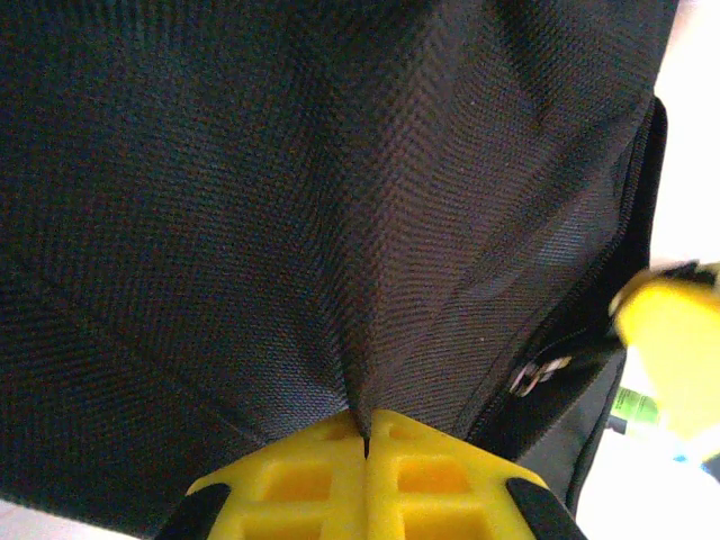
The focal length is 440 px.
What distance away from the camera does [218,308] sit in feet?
0.28

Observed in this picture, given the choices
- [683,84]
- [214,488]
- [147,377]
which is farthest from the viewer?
[683,84]

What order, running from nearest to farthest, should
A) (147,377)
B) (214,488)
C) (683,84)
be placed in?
(214,488) → (147,377) → (683,84)

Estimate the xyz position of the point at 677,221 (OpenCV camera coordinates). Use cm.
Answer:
(44.5, -6.8, 61.5)

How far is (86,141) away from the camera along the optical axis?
0.07 metres

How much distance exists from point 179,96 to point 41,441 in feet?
0.22

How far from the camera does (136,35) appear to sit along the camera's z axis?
0.208 ft

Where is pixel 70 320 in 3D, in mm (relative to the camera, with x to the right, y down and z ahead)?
(-49, 9, 74)

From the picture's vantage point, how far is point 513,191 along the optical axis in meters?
0.11

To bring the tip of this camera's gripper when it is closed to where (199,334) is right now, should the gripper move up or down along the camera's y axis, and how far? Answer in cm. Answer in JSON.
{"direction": "up", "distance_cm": 2.2}

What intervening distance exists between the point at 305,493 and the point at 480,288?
7.1cm

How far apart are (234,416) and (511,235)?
0.08m

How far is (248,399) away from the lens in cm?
9.5

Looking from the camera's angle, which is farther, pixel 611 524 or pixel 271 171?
pixel 611 524

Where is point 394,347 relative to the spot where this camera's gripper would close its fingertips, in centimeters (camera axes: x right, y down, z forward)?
(0.6, -1.8, 0.0)

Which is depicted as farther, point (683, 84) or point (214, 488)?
point (683, 84)

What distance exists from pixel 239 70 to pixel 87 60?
0.02 m

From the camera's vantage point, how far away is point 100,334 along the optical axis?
0.08 meters

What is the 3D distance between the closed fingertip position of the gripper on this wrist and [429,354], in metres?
0.03

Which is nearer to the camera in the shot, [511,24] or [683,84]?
[511,24]

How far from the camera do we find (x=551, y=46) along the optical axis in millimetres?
97

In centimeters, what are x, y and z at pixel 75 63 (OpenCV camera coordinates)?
(-4.0, -2.9, 6.2)

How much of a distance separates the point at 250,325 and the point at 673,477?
75.7 cm

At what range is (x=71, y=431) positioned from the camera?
0.266 ft

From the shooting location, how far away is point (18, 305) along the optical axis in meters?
0.07

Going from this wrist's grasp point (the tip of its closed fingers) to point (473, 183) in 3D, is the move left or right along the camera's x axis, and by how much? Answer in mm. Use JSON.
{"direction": "right", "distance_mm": 23}
